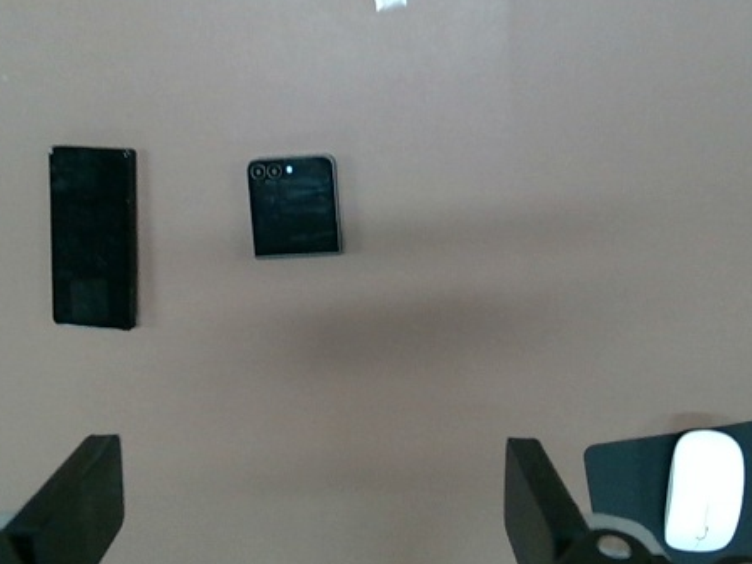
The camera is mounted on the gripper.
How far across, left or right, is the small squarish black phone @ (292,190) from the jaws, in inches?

left by 1.7 in

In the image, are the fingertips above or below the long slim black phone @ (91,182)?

below

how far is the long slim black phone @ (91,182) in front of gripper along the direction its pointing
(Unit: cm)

roughly 38.6 cm

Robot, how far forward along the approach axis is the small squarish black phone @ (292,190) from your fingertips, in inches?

roughly 14.9 in

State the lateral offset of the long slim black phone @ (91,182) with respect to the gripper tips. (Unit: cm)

left by 21.2 cm

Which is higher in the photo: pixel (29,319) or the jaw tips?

pixel (29,319)

